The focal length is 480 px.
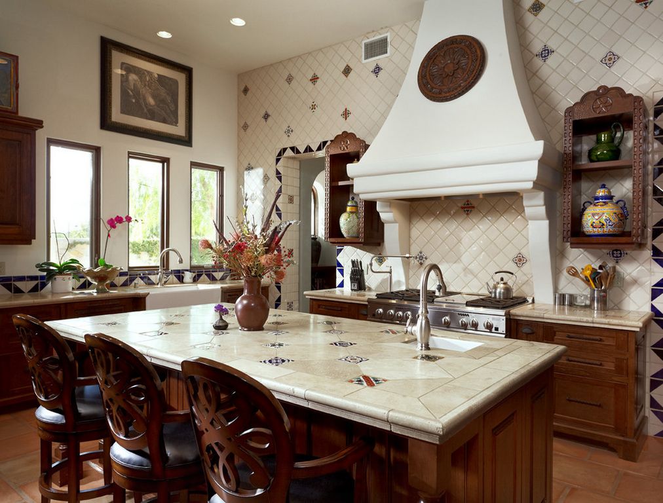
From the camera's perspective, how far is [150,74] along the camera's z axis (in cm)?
538

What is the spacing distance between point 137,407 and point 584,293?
3.37 meters

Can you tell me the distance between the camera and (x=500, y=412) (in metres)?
1.74

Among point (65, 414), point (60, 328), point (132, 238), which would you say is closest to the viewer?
point (65, 414)

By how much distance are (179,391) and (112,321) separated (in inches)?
24.7

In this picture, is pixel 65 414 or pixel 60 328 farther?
pixel 60 328

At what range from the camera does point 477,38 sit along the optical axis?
392 centimetres

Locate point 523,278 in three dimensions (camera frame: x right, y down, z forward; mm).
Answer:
(1641, 233, 4113)

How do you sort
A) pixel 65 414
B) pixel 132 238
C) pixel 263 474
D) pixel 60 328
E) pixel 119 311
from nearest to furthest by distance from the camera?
1. pixel 263 474
2. pixel 65 414
3. pixel 60 328
4. pixel 119 311
5. pixel 132 238

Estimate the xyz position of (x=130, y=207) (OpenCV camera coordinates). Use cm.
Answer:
(-222, -49, 529)

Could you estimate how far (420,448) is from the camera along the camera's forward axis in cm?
133

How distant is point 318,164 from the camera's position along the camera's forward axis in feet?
21.6

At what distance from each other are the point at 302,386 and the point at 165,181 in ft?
15.2

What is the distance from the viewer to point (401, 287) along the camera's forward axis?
4.77 m

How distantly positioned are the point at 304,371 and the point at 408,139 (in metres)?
2.86

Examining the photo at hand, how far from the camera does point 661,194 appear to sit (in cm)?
350

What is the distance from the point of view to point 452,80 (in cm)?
399

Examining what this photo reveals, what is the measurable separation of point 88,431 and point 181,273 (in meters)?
3.61

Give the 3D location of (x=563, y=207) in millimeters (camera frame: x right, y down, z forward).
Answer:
(1808, -340, 3750)

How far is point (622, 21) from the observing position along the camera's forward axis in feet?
11.9

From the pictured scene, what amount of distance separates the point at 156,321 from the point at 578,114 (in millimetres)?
3238

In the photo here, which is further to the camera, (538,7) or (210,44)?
(210,44)

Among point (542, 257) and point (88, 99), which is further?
point (88, 99)
